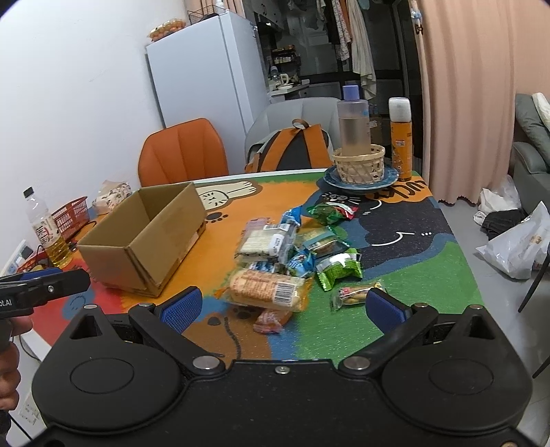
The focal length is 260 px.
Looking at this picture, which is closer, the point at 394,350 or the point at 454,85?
the point at 394,350

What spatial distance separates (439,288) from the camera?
27.4 cm

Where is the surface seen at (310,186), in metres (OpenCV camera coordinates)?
(0.065, -0.092, 0.586)

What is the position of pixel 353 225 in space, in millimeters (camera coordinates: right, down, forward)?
(123, -2, 428)

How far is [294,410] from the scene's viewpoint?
0.137 feet

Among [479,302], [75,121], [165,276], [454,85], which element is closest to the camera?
[479,302]

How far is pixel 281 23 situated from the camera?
2.377 m

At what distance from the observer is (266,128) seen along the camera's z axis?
105.0cm

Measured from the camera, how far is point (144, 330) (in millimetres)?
69

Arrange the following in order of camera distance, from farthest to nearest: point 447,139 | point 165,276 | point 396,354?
point 447,139 → point 165,276 → point 396,354

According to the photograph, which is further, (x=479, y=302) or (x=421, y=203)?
(x=421, y=203)

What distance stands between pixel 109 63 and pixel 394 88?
3140 millimetres

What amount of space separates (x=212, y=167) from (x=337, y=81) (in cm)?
252.7

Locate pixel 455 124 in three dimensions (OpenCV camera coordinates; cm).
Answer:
(115.8, -68.0, 132.3)

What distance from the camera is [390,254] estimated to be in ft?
1.141

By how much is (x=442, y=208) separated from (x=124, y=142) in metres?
2.090

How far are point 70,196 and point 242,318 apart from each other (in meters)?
0.987

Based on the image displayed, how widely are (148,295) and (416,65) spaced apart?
3.155 meters

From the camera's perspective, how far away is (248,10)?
1406mm

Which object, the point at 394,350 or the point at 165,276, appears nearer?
the point at 394,350

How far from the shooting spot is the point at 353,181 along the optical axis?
506mm

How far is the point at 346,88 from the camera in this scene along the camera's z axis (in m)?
0.438

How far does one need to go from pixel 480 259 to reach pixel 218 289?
148.3 centimetres
